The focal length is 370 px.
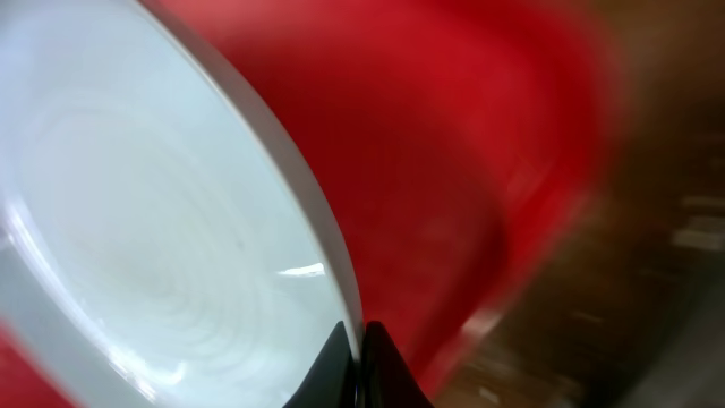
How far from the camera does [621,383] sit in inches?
6.92

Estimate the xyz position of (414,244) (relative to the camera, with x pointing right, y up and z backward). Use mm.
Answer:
(25, -19, -168)

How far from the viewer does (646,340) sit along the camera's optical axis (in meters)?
0.167

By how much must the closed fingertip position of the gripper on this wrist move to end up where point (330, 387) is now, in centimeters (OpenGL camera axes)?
(-0.5, 0.4, 3.4)

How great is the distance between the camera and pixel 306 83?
152mm

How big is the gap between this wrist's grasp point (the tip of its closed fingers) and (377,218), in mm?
77

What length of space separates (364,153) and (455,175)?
0.040 metres

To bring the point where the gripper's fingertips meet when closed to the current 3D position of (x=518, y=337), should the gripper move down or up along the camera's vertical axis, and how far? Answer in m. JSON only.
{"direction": "down", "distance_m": 0.030}

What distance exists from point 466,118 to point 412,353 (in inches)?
4.63

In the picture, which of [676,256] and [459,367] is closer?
[676,256]

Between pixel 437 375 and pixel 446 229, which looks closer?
pixel 446 229

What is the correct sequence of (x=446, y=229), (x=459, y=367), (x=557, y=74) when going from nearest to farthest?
(x=557, y=74) < (x=446, y=229) < (x=459, y=367)

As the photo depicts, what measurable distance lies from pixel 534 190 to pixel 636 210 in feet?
0.137

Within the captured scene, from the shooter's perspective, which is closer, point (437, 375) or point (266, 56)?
point (266, 56)

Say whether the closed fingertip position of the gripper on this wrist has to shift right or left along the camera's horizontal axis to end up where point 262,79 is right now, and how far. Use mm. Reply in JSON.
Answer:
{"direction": "left", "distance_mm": 41}

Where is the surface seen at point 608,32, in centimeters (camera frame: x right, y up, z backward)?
(9.1, 6.2, -13.2)

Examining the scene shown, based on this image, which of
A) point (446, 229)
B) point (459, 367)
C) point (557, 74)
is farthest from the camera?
point (459, 367)

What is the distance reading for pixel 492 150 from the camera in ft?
0.494

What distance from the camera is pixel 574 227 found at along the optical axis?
156 mm

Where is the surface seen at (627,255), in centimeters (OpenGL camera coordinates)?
(11.5, -2.3, -15.6)

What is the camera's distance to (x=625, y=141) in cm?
14.3

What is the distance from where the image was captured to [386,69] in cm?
14.7

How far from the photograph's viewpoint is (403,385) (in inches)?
2.41

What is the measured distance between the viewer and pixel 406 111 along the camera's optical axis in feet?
0.494

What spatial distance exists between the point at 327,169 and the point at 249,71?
52 mm

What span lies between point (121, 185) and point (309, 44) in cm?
8.6
